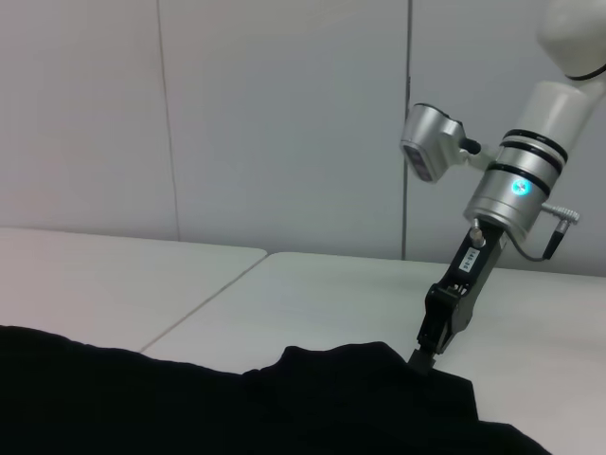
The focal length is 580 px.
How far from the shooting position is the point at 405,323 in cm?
64.0

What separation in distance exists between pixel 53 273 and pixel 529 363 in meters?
0.635

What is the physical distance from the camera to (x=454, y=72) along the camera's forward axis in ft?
2.616

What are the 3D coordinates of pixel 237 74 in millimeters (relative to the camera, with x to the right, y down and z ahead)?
(-91, -241, 887)

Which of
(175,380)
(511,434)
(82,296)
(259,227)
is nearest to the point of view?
(511,434)

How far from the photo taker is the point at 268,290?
74.8 cm

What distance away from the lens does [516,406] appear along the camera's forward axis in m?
0.480

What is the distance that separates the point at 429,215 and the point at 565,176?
0.189 metres

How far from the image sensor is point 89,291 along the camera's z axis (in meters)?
0.760

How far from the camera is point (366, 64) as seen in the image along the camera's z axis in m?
0.828

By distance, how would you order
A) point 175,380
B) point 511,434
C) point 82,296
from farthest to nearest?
1. point 82,296
2. point 175,380
3. point 511,434

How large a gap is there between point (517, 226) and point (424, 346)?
0.132 m

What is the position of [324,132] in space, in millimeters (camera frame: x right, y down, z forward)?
(42, -150, 873)

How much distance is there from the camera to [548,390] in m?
0.502

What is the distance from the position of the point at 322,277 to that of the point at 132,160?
41.0cm

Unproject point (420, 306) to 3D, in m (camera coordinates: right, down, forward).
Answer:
(0.148, 0.090, 0.687)

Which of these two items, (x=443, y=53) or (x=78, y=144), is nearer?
(x=443, y=53)

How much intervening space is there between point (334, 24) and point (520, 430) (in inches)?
23.98

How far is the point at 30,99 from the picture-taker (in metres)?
0.997

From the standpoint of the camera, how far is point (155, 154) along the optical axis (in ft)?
3.169

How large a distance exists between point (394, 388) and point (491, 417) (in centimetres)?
7.9

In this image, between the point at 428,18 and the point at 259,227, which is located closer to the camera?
the point at 428,18

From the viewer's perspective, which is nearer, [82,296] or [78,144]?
[82,296]
